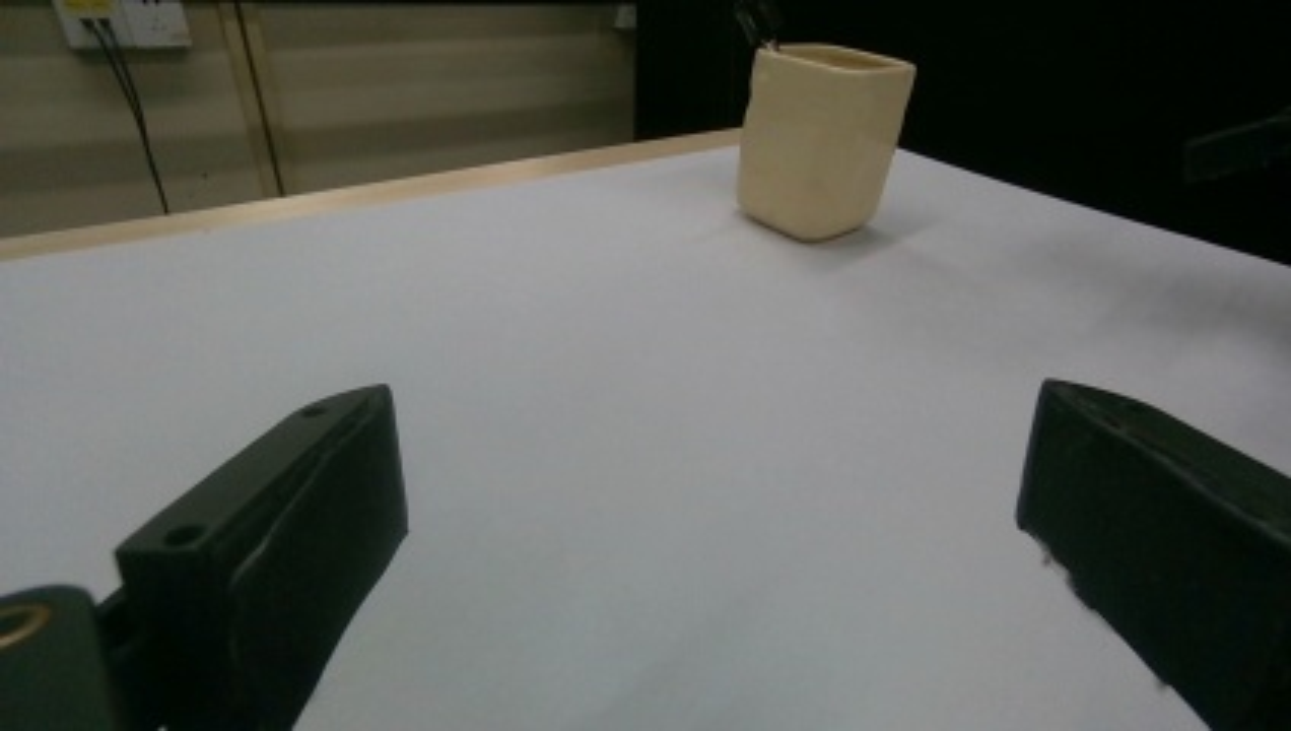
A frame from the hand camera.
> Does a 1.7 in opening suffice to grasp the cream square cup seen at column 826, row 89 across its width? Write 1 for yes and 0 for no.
0
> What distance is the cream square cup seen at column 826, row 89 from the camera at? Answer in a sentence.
In camera coordinates, the cream square cup seen at column 826, row 89 has a depth of 38.7 cm.
